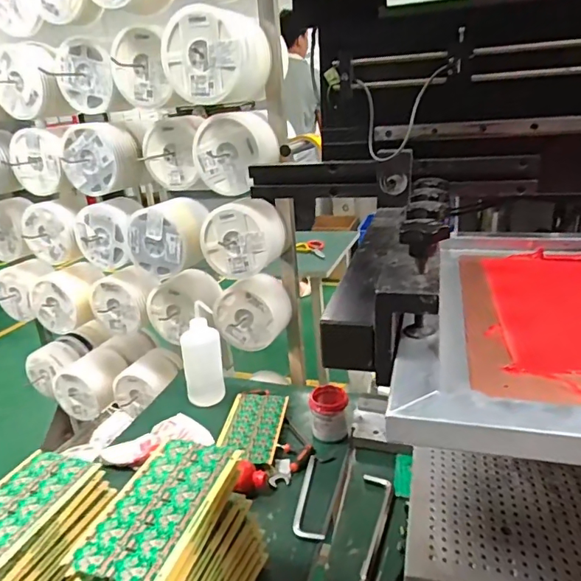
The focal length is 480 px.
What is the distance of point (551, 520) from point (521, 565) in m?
0.059

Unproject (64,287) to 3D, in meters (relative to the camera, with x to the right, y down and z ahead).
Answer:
(-0.649, -0.010, 1.372)

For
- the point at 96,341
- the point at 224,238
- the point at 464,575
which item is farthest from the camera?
the point at 96,341

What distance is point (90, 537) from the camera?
438 millimetres

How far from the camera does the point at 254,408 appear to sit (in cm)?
86.8

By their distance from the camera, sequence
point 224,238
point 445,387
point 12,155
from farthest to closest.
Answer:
point 12,155 → point 224,238 → point 445,387

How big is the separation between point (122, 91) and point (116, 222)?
325 mm

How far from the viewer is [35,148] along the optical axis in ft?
4.312

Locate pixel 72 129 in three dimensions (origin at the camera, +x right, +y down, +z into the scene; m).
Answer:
(-0.556, -0.411, 1.219)

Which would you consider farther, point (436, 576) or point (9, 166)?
point (9, 166)

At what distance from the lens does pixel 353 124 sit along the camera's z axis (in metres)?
0.675

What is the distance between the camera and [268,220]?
44.66 inches

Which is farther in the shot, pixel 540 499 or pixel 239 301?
pixel 239 301

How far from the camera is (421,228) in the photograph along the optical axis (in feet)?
1.082

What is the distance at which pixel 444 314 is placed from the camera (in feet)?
1.434

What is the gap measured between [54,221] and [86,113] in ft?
1.027

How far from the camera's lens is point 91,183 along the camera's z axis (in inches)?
49.61

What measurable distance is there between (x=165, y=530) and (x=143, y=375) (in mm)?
1049

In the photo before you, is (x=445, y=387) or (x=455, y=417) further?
(x=445, y=387)

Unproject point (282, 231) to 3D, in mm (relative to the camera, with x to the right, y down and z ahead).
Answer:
(-19, -145, 1170)

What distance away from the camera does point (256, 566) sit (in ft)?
1.883

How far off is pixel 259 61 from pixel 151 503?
0.892 metres

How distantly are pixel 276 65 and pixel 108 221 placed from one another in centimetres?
58.8
